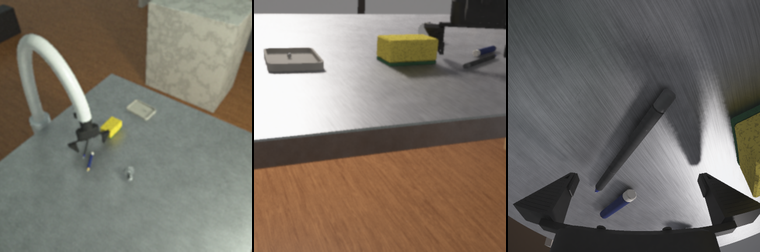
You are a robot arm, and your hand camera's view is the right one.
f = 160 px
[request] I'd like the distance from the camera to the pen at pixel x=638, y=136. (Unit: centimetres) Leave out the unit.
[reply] 9.6
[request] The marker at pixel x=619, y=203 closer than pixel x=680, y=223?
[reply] yes
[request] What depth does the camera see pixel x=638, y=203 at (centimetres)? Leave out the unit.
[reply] 16.8
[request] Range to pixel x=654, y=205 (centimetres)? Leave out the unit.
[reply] 16.9
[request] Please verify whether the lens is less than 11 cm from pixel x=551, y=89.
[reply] yes
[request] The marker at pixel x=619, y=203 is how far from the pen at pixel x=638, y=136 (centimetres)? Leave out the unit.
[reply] 9.3
